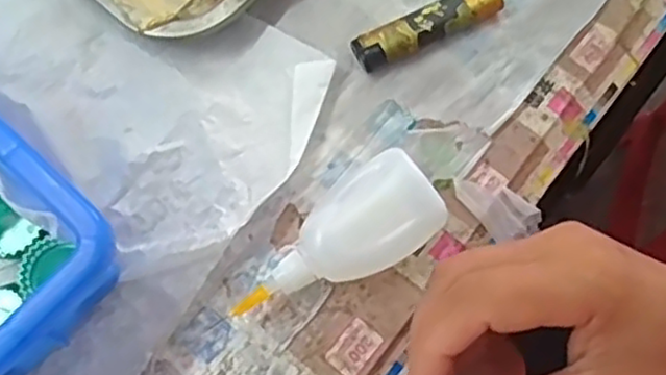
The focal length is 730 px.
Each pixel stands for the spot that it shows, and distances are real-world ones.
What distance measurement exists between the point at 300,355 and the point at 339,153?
0.098 m

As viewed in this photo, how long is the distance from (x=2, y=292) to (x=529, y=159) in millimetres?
248

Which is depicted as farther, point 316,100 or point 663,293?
point 316,100

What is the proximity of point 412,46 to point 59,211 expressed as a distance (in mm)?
182

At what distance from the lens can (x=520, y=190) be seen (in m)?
0.353

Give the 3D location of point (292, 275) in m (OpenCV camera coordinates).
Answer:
(-0.017, 0.038, 0.323)

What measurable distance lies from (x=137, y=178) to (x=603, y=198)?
88.1 centimetres

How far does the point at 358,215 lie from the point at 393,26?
0.352ft

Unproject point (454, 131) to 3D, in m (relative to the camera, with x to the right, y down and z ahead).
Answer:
(0.061, -0.028, 0.357)

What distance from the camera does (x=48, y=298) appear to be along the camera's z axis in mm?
284

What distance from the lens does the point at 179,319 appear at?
1.111 feet

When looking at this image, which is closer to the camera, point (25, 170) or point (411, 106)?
point (25, 170)

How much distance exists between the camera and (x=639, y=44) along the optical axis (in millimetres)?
374

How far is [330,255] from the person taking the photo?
0.320m

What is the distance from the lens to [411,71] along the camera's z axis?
1.199ft

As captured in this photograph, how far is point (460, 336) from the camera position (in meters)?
0.241

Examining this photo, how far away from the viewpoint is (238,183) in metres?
0.348

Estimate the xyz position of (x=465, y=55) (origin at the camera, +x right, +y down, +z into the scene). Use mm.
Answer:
(68, -68, 370)

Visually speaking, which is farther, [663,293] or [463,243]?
[463,243]

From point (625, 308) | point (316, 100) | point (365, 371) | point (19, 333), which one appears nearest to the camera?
point (625, 308)

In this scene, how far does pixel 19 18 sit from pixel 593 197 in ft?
2.956

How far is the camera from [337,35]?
0.376 metres

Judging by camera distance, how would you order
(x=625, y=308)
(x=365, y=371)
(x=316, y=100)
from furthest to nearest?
(x=316, y=100)
(x=365, y=371)
(x=625, y=308)
